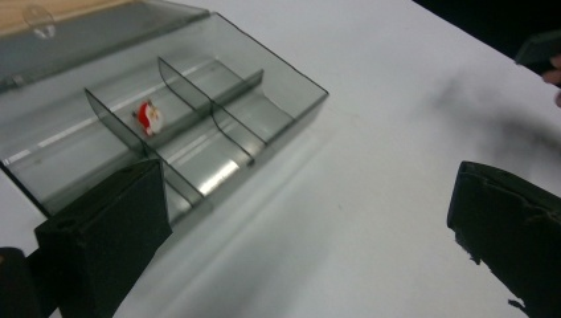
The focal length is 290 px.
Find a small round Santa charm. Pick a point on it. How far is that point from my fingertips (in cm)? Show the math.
Where the fingertips would meet: pixel (305, 178), depth ≈ 11.4 cm
Small round Santa charm: pixel (148, 115), depth ≈ 19.7 cm
Ahead = object depth - fingertip depth = 19.7 - 11.4 = 8.3 cm
Right of the fingertips ≈ -10.0 cm
Down from the fingertips ≈ -3.7 cm
Total distance = √(ahead² + right² + down²) = √(8.3² + (-10.0)² + (-3.7)²) = 13.5 cm
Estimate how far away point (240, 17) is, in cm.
32.4
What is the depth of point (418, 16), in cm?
44.9
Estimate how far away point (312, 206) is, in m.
0.212
